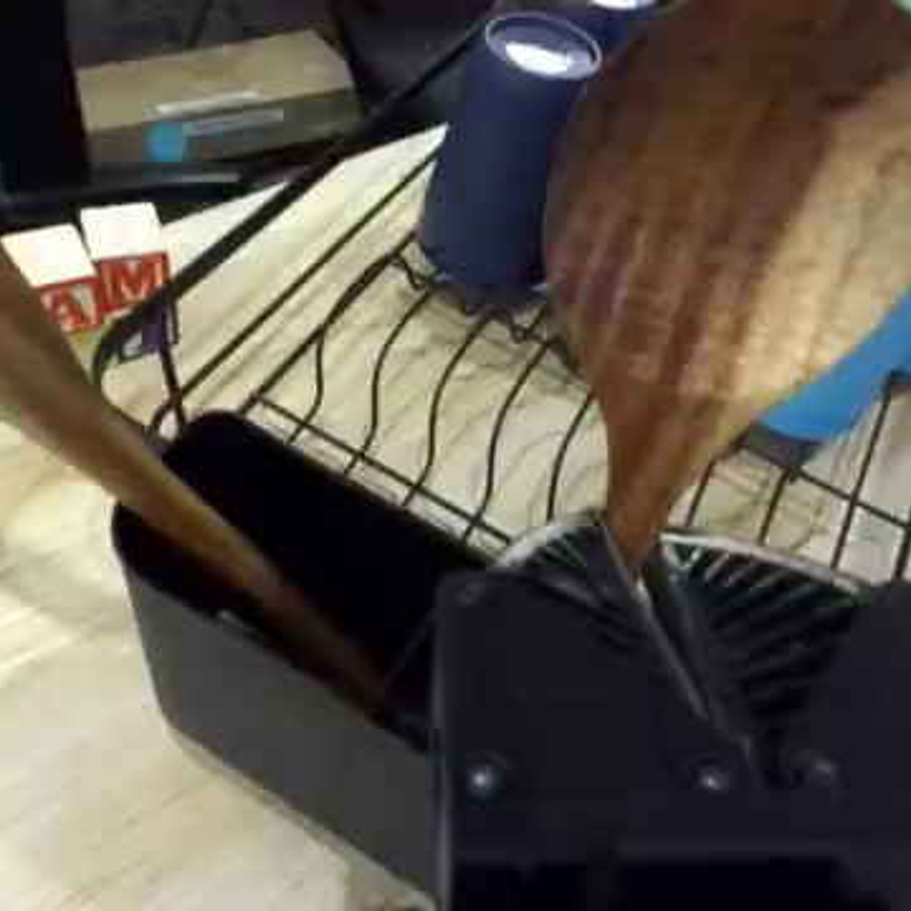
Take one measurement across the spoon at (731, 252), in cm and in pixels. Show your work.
True span ≈ 7.0 cm
Opposite edges: (581, 105), (839, 358)
Apparent span = √((839 - 581)² + (358 - 105)²) = 361 px
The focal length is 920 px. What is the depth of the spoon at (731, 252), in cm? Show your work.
Depth = focal length · true span / apparent span = 920 · 7.0 / 361 = 17.8 cm
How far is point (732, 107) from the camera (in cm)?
17.5
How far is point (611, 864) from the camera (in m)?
0.102
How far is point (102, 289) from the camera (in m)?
0.367
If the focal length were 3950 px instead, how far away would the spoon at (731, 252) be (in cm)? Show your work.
Depth = focal length · true span / apparent span = 3950 · 7.0 / 361 = 76.6 cm
